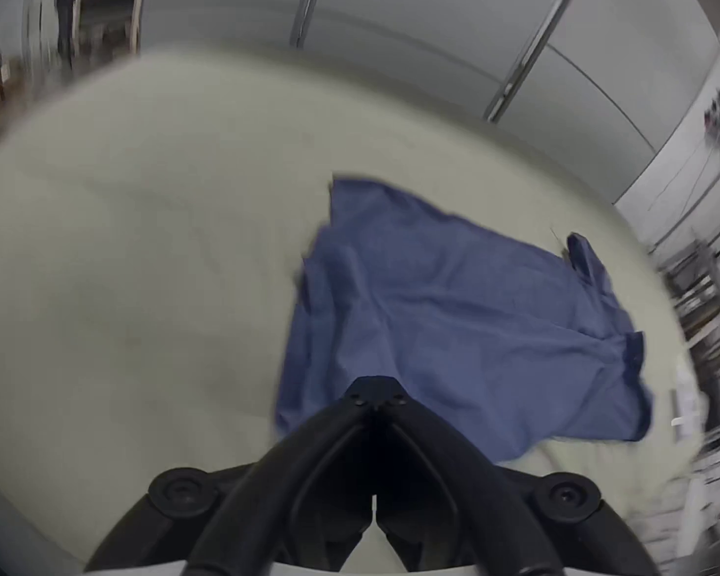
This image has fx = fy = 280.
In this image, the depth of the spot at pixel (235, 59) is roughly 44.3cm.
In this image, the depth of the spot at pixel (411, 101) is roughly 57.4cm.
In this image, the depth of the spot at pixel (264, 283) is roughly 22.0cm.
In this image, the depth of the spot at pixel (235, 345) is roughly 18.8cm.
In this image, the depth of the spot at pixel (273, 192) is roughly 27.1cm.
